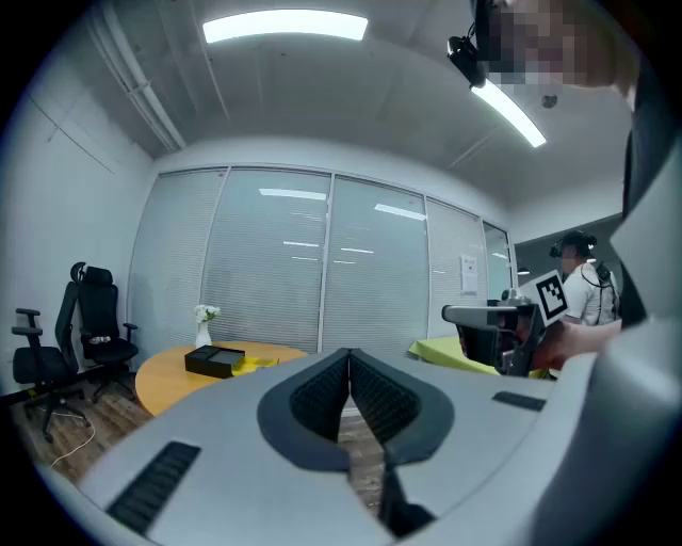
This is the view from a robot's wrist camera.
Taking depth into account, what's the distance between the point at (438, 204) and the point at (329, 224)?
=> 4.8 feet
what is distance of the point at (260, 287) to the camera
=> 4.2 feet
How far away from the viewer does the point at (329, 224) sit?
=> 4.8 feet
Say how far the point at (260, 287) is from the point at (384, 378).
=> 4.6 feet
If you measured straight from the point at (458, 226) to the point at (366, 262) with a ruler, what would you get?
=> 4.8 feet
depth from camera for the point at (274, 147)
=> 4.7 feet
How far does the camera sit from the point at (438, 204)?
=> 5.9 feet
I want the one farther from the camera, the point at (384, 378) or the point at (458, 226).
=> the point at (458, 226)
